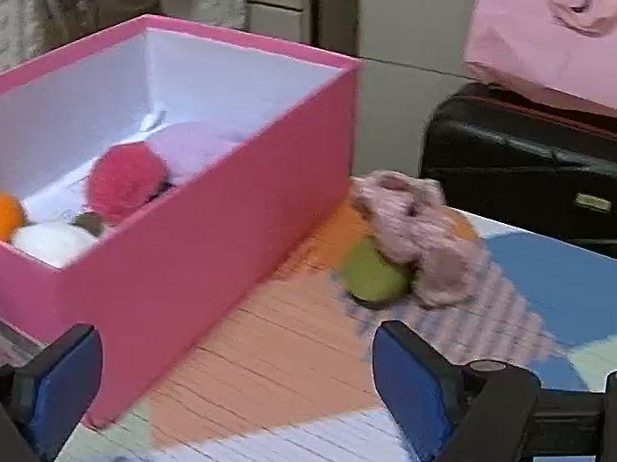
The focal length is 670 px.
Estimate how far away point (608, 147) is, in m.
0.837
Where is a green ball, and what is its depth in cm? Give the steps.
Position in the image: (371, 270)
Endpoints: (345, 255), (401, 299)
Size in pixels = sqrt((401 - 345)**2 + (299 - 255)**2) = 71 px
True size ~ 4.3 cm
Distance from the camera = focal length * true size / size in pixels = 670 * 4.3 / 71 = 40.6 cm
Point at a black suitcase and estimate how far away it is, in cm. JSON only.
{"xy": [540, 167], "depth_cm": 86.4}
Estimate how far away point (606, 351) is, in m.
0.350
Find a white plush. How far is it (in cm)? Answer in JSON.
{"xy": [56, 239], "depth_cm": 31.4}
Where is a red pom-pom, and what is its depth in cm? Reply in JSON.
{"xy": [125, 181], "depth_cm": 42.5}
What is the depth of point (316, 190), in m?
0.455
